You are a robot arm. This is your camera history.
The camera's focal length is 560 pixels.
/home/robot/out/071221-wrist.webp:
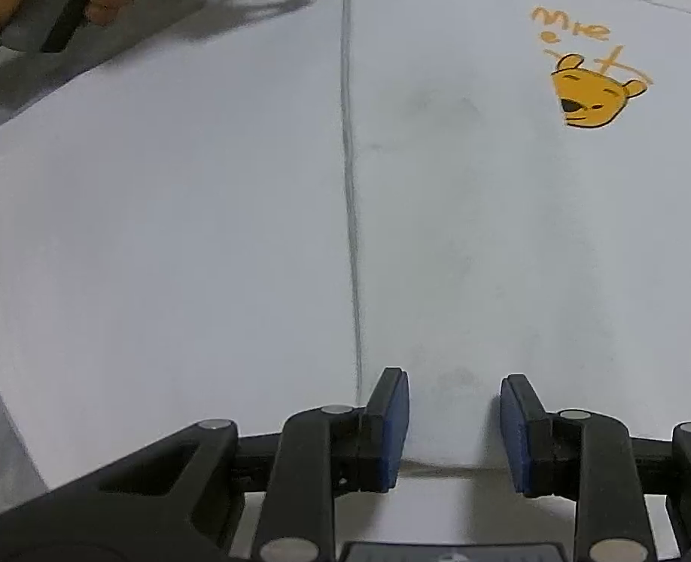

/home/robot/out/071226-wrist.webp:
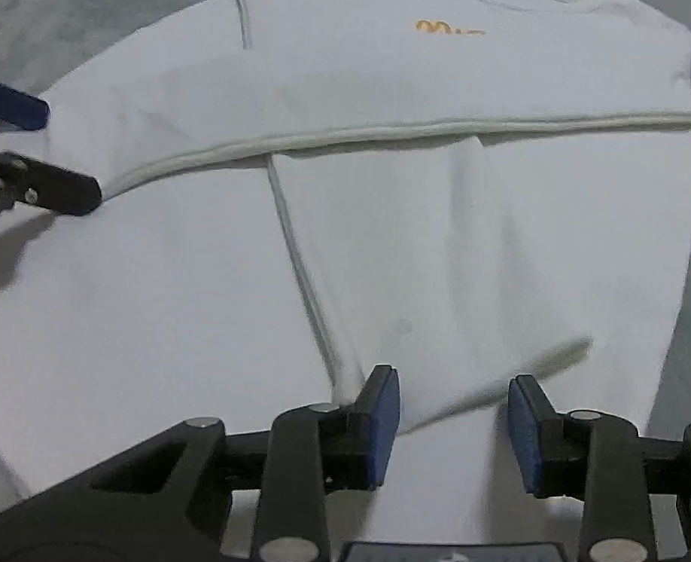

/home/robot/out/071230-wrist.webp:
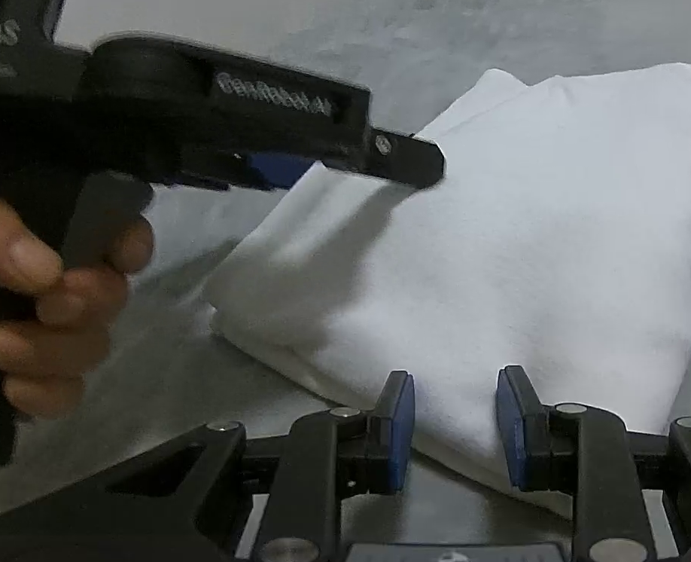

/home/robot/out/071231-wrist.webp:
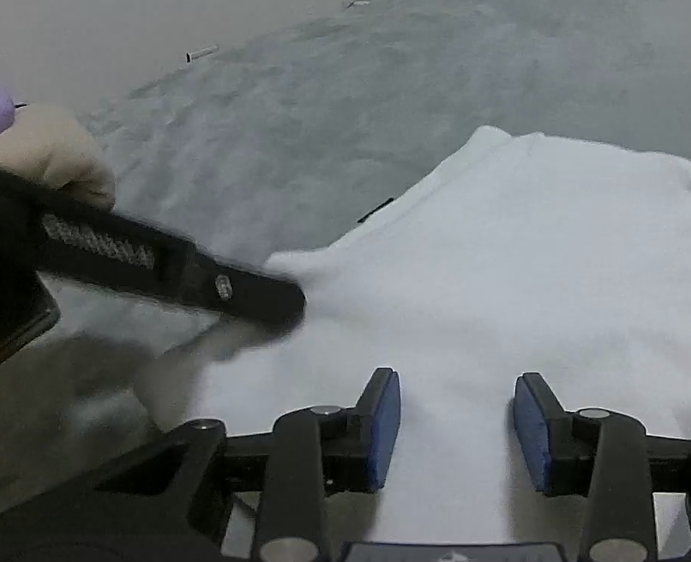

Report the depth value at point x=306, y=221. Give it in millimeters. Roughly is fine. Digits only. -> 308
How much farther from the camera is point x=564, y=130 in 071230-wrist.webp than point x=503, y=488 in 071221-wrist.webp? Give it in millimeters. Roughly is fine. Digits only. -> 58
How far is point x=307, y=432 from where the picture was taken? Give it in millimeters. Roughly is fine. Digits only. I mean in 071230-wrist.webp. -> 94
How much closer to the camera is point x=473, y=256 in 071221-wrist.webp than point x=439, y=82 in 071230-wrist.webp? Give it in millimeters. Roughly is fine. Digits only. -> 240
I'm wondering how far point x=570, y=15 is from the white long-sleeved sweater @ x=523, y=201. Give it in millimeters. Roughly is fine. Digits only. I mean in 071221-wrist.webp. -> 161
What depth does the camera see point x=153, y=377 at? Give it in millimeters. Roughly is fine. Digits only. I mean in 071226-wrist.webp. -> 170
